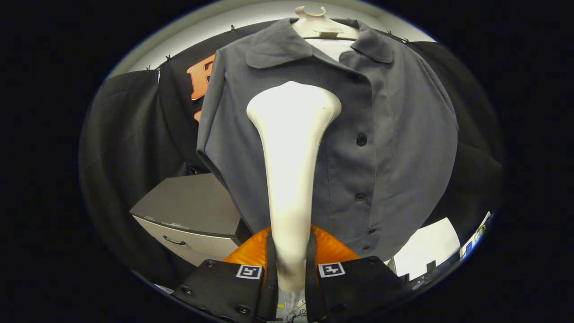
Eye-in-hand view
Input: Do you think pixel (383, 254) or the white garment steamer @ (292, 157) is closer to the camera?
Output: the white garment steamer @ (292, 157)
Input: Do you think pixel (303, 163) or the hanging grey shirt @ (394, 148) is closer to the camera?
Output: pixel (303, 163)
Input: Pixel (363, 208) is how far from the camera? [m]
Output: 0.219 m
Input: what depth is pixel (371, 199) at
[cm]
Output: 21.1 cm
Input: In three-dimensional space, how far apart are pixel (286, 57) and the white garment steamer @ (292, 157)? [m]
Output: 0.158 m
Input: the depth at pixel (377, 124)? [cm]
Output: 16.9 cm
